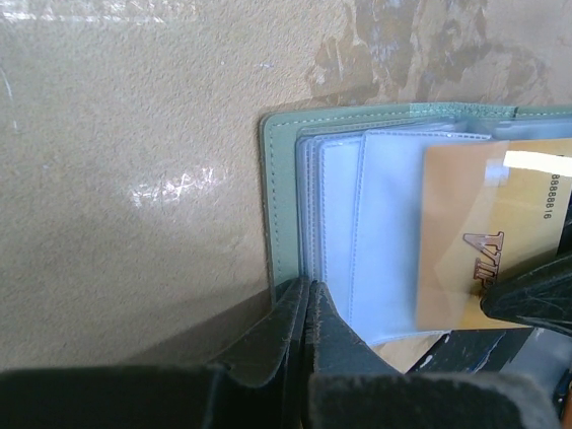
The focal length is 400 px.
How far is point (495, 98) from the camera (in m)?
0.233
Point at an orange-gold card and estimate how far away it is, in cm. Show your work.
Location: (494, 202)
Edge pixels: (420, 229), (560, 236)
Span in pixels = sqrt((560 - 420)**2 + (236 - 229)**2) = 140 px
Actual span ~ 5.4 cm
Distance = focal length * actual span / span in pixels = 400 * 5.4 / 140 = 15.4 cm
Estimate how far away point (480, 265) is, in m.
0.158
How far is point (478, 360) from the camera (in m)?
0.329
